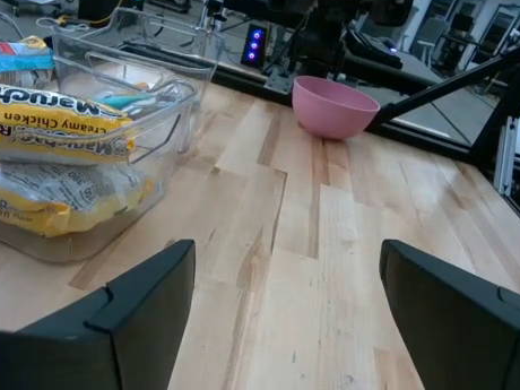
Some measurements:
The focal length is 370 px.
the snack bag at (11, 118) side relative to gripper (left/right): left
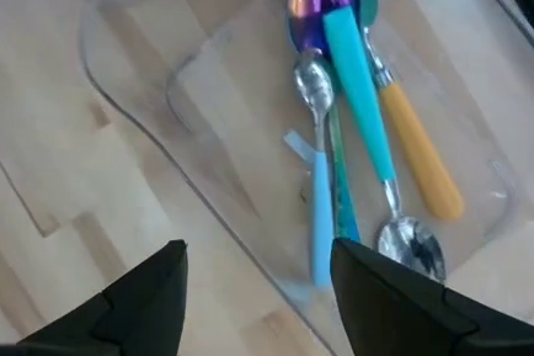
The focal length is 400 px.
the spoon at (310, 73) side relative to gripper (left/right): right
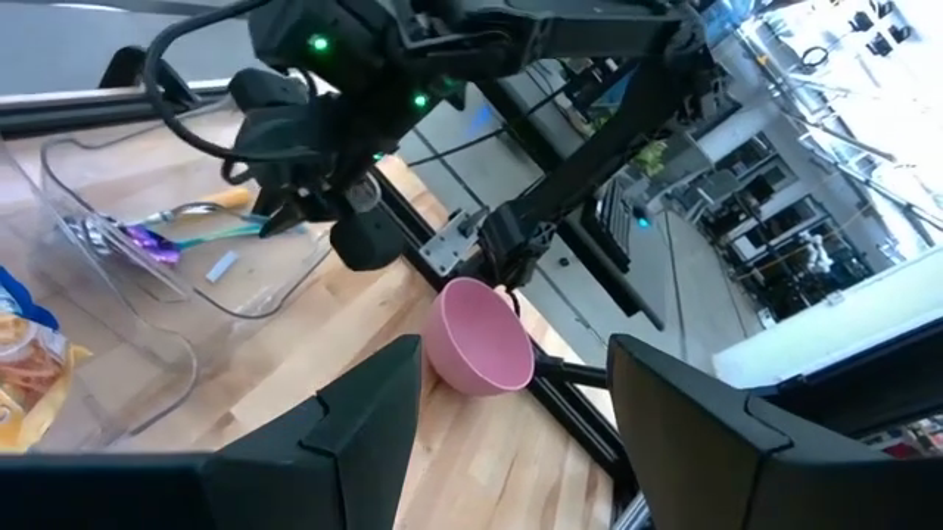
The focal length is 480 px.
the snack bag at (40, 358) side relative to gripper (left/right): left
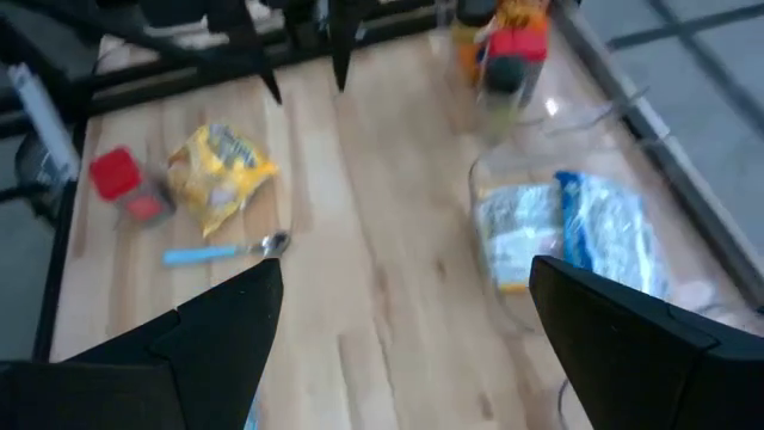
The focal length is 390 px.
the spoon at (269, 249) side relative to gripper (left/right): left
